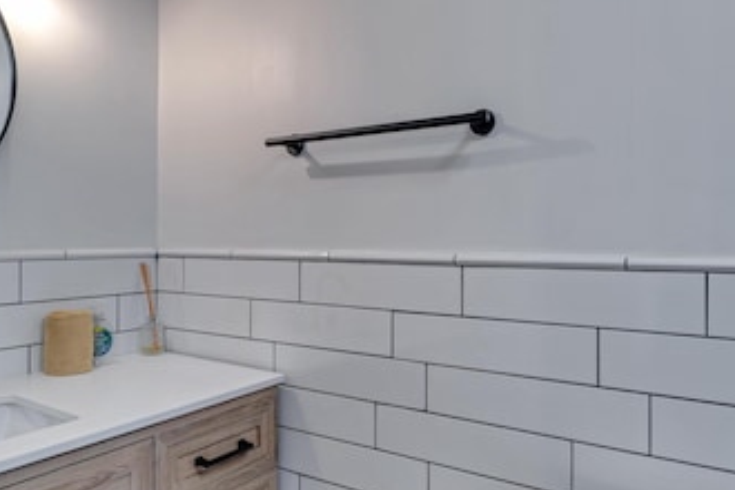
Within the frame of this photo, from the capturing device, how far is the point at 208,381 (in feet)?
4.30

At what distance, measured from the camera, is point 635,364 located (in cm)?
105

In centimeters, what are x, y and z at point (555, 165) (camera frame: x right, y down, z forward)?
(35, -15, 112)

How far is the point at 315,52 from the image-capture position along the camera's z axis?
139cm

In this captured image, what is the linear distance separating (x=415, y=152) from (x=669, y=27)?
50cm

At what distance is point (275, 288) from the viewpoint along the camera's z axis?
4.74 feet

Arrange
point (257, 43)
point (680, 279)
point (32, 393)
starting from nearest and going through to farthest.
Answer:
point (680, 279) < point (32, 393) < point (257, 43)

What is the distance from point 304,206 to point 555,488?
0.81 metres

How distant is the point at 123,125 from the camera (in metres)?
1.59

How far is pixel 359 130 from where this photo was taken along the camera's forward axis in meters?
1.26

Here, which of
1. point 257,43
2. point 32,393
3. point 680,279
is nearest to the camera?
point 680,279

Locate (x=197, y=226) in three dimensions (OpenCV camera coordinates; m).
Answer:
(-0.50, -0.06, 1.60)

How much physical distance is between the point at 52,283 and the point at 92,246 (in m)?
0.15

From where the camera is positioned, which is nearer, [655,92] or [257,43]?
[655,92]

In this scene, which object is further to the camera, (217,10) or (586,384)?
(217,10)

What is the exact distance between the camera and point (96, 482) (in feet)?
3.18

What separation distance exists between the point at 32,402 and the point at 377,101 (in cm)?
101

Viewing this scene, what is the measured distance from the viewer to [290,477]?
142cm

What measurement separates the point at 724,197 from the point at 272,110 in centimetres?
99

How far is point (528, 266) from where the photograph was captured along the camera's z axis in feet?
3.73

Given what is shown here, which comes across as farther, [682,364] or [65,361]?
[65,361]

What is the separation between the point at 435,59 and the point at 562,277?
1.73 ft

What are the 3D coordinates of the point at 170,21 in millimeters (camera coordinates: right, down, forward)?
(-600, -673, 1642)
